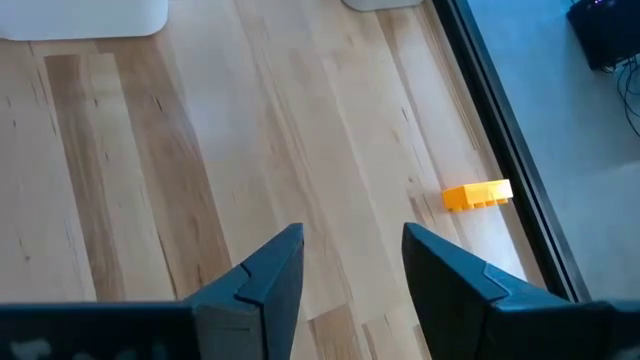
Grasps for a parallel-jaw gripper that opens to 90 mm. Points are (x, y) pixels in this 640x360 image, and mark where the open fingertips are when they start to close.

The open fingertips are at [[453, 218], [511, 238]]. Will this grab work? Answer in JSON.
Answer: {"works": false, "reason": "finger_hits_object"}

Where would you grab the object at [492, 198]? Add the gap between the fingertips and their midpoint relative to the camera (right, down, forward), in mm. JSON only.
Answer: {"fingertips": [[466, 177], [477, 219]], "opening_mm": 46, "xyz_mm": [157, 19, 346]}

